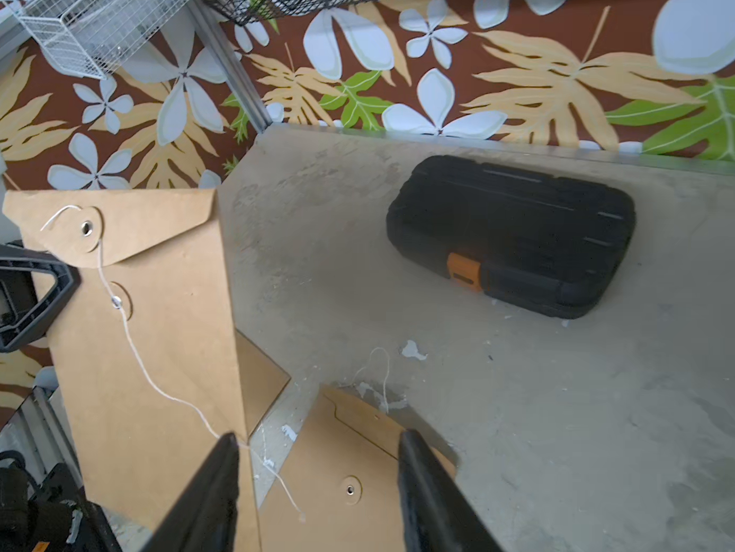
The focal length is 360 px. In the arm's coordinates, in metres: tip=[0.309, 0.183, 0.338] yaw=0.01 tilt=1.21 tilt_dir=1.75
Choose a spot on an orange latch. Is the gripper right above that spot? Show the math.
Orange latch: pixel (464, 269)
Going straight down, the gripper lands at: (460, 544)
Error right in the picture ~ 0.067 m
Error up in the picture ~ 0.228 m
Picture right, in the arm's axes = (cos(yaw), sin(yaw)) = (cos(0.01), sin(0.01)) = (1.000, 0.010)
Picture up, in the arm's axes = (-sin(yaw), cos(yaw)) = (-0.010, 1.000)
Move = error right * picture right + error up * picture up = 0.067 * (1.000, 0.010) + 0.228 * (-0.010, 1.000) = (0.065, 0.229) m
Goal = tip + move = (0.309, 0.183) + (0.065, 0.229) = (0.374, 0.412) m
Distance to move = sqrt(0.065**2 + 0.229**2) = 0.238 m
Lined up (within 0.02 m)? 0.238 >= 0.02, so no
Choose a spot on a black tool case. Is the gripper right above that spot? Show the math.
Black tool case: pixel (521, 234)
Going straight down, the gripper lands at: (460, 544)
Error right in the picture ~ 0.131 m
Error up in the picture ~ 0.244 m
Picture right, in the arm's axes = (cos(yaw), sin(yaw)) = (cos(0.01), sin(0.01)) = (1.000, 0.010)
Picture up, in the arm's axes = (-sin(yaw), cos(yaw)) = (-0.010, 1.000)
Move = error right * picture right + error up * picture up = 0.131 * (1.000, 0.010) + 0.244 * (-0.010, 1.000) = (0.129, 0.245) m
Goal = tip + move = (0.309, 0.183) + (0.129, 0.245) = (0.438, 0.428) m
Distance to move = sqrt(0.129**2 + 0.245**2) = 0.277 m
Lined up (within 0.02 m)? 0.277 >= 0.02, so no
